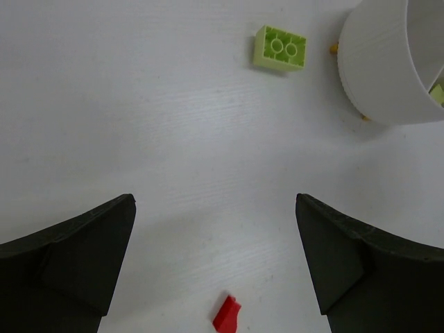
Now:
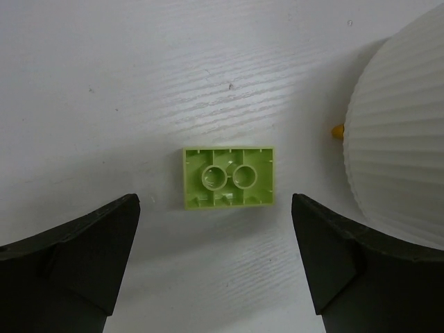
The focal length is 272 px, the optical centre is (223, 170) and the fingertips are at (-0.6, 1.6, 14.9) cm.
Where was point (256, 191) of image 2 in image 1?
[295, 59]
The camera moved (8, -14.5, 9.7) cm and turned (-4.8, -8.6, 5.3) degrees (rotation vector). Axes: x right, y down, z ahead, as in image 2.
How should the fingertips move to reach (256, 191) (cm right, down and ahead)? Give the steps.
Match in image 1: (295, 59)
Lens distortion: small
With the camera's turn undone = (295, 59) rotated by (4.8, 8.6, -5.3) degrees = (332, 16)
Parallax in y = 16 - 191 = -175 px
Pixels from centre = 16 - 170 = -154 px
Depth = (focal length × move down - pixels from centre × move ahead) / parallax = (272 × (-14.5) - (-154) × 9.7) / (-175) = (-3944 - (-1493.8)) / (-175) = -2450.2 / (-175) = 14.0 cm
Right of the camera = (x - centre x) × depth / focal length = (256 - 223) × 14.0 / 272 = 1.7 cm
Down from the camera = (y - centre y) × depth / focal length = (191 - 170) × 14.0 / 272 = 1.1 cm
From the fingertips = (right, down, depth) - fingertips = (1.7, 1.1, 14.0) - (-0.6, 1.6, 14.9) = (2.3, -0.5, -0.9) cm
If I closed now, would that point be between the fingertips? maybe
